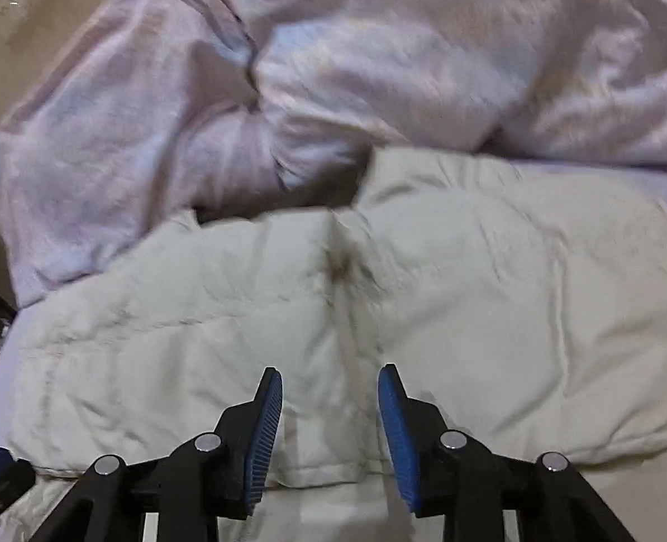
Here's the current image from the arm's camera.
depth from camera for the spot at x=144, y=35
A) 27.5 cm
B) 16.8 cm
A) 27.5 cm
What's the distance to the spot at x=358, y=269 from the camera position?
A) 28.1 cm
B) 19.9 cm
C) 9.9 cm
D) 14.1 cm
B) 19.9 cm
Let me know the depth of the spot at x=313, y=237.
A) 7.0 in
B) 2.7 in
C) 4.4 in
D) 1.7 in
A) 7.0 in
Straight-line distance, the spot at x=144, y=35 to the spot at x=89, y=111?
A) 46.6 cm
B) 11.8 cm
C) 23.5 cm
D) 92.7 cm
B) 11.8 cm
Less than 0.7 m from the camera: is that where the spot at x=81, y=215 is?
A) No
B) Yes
B) Yes
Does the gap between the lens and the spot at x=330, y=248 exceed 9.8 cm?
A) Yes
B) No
A) Yes
